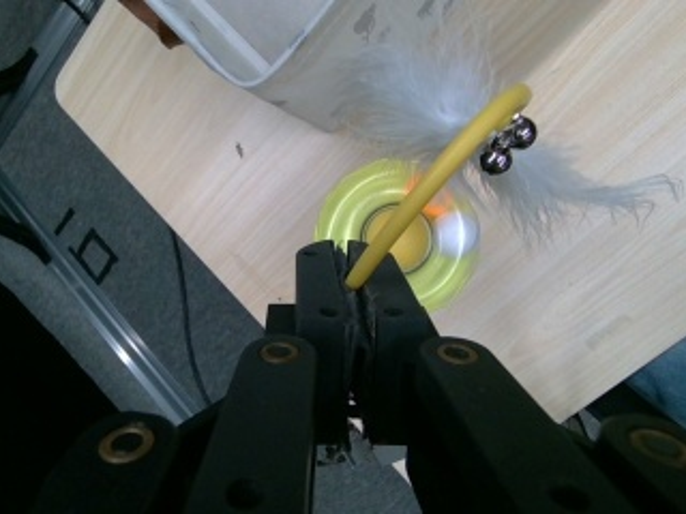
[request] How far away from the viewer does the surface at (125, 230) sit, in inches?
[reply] 47.8 inches
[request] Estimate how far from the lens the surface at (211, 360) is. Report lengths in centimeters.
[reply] 120.5 centimeters
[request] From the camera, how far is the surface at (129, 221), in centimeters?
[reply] 120.6 centimeters
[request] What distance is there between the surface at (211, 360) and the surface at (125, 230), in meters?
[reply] 0.424 meters
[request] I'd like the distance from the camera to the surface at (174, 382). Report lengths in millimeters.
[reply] 1240 millimeters
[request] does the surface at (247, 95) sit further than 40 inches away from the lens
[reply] Nope
